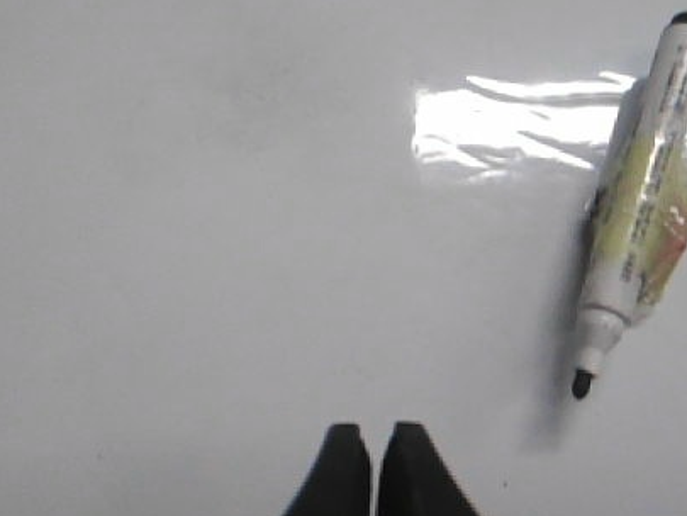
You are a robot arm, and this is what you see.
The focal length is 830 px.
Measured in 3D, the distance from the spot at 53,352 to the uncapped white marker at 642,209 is 7.2 inches.
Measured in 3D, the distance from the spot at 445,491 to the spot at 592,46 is 9.2 inches.
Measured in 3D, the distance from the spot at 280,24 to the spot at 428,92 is 2.3 inches.
